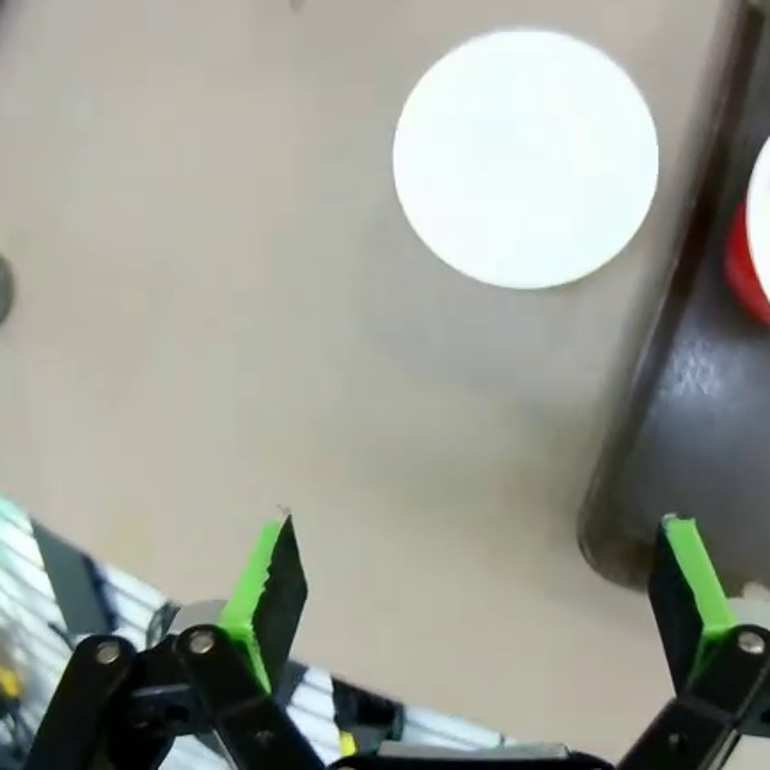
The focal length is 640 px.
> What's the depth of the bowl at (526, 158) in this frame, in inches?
From the lens, the bowl at (526, 158) is about 10.4 in away.
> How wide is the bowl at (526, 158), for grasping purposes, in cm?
From the image, the width of the bowl at (526, 158) is estimated at 11.3 cm.
